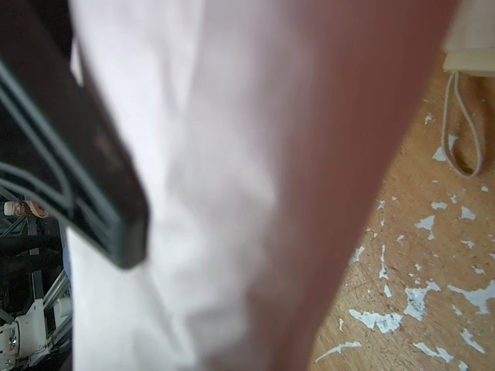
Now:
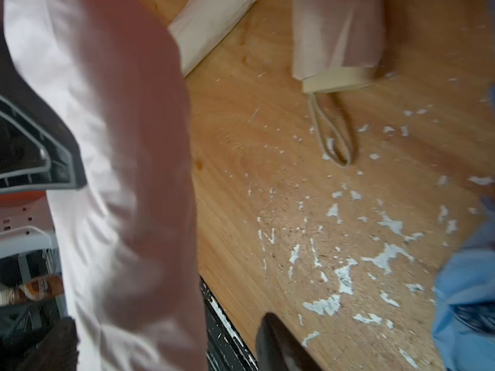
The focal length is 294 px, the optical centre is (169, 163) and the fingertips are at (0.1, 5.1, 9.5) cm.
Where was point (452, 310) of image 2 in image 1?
out of view
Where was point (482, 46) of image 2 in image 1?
out of view
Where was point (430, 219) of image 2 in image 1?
out of view
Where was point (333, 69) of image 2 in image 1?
out of view
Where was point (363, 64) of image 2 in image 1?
out of view
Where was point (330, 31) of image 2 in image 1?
out of view
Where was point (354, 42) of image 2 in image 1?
out of view
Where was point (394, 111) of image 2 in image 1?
out of view
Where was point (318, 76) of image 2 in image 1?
[487, 51]
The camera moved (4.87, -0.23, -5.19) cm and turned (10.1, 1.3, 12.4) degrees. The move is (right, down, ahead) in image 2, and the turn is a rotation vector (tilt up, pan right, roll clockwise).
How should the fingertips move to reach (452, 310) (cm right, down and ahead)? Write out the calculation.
In image 1: out of view, so can't triangulate
Depth ~ 19.2 cm
Right of the camera ~ 18.6 cm
Down from the camera ~ 9.0 cm
Offset = (right, down, depth) - fingertips = (18.6, 9.0, 19.2) - (0.1, 5.1, 9.5) = (18.5, 3.9, 9.7) cm
Between the fingers? no
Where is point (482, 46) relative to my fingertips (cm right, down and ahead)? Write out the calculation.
In image 1: out of view, so can't triangulate
Depth ~ 19.9 cm
Right of the camera ~ 21.3 cm
Down from the camera ~ -7.4 cm
Offset = (right, down, depth) - fingertips = (21.3, -7.4, 19.9) - (0.1, 5.1, 9.5) = (21.2, -12.5, 10.4) cm
Between the fingers? no
